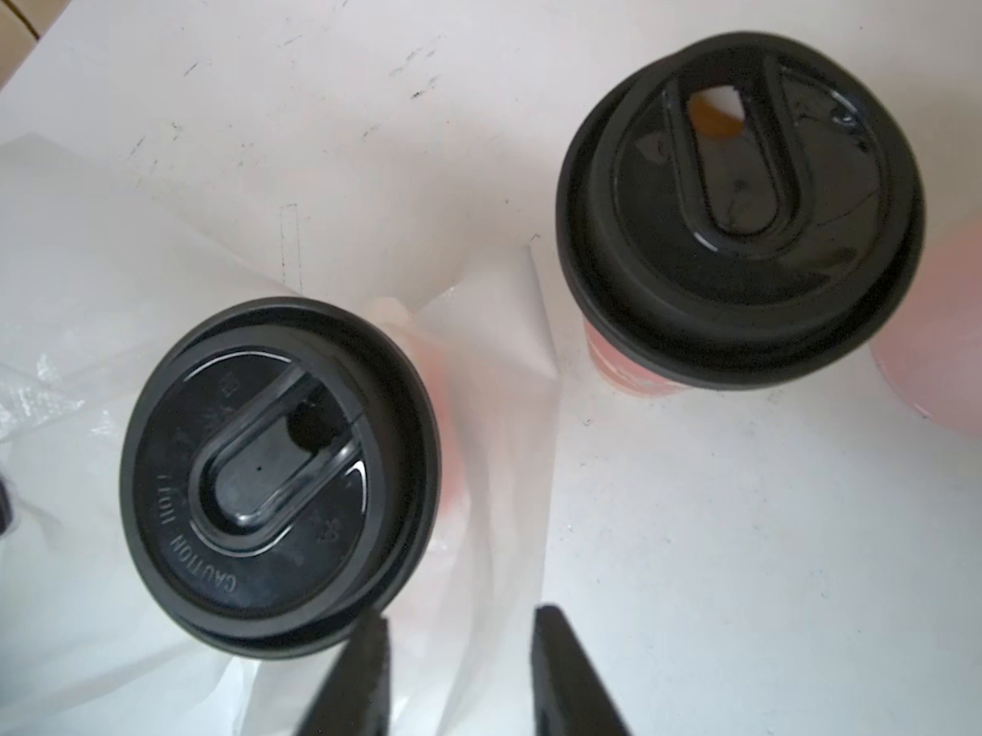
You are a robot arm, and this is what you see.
width across the black lid at (280, 451) (inches) = 3.6
camera depth of the black lid at (280, 451) (inches) = 5.8
